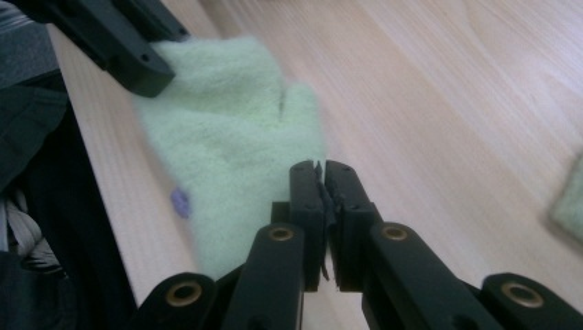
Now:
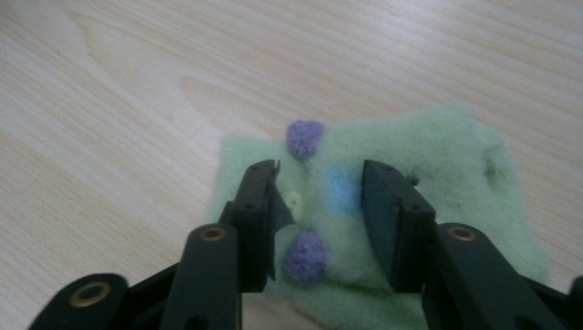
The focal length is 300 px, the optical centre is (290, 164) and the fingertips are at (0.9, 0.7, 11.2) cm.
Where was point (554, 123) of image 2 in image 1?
out of view
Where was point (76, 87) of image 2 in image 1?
[458, 45]
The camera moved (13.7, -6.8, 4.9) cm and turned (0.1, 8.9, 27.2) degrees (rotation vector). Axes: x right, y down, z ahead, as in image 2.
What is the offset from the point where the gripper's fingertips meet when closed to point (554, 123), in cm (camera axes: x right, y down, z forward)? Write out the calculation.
Match in image 1: out of view, so can't triangulate
Estimated depth ~ 13.4 cm
Right of the camera = (x - centre x) * depth / focal length = (554 - 290) * 13.4 / 300 = 11.8 cm
Down from the camera = (y - centre y) * depth / focal length = (123 - 164) * 13.4 / 300 = -1.8 cm
From the fingertips = (right, down, depth) - fingertips = (11.8, -1.8, 13.4) - (0.9, 0.7, 11.2) = (10.9, -2.5, 2.2) cm
Between the fingers? no
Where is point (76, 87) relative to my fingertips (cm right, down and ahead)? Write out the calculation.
Match in image 1: (458, 45)
Lens distortion: small
Without the rotation = (458, 45) rotated by (-0.1, -8.9, -27.2) degrees = (336, 2)
Shift in x = 336 - 76 = 260 px
Pixels from centre = 336 - 290 = 46 px
Depth = (focal length * move right - pixels from centre * move ahead) / shift = (300 * 13.7 - 46 * 4.9) / 260 = (4110 - 225.4) / 260 = 3884.6 / 260 = 14.9 cm
Right of the camera ~ -10.8 cm
Down from the camera ~ -3.9 cm
From the fingertips = (right, down, depth) - fingertips = (-10.8, -3.9, 14.9) - (0.9, 0.7, 11.2) = (-11.7, -4.6, 3.7) cm
Between the fingers? no
